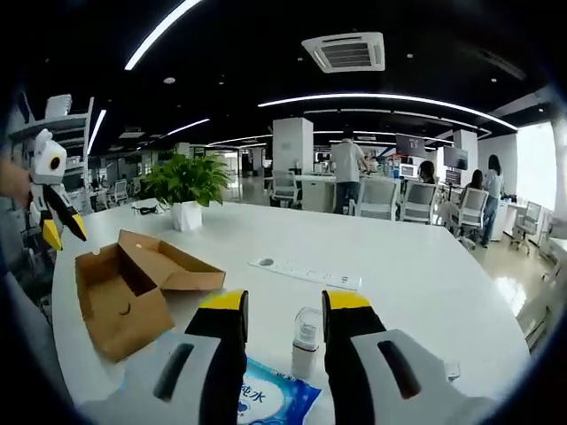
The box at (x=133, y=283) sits 31.9 cm from the camera.
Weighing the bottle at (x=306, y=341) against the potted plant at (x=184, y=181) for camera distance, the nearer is the bottle.
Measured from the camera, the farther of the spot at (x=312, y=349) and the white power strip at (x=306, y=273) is the white power strip at (x=306, y=273).
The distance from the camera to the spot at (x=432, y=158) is 468.9 cm.
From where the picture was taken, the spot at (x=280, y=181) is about 344.2 cm away.
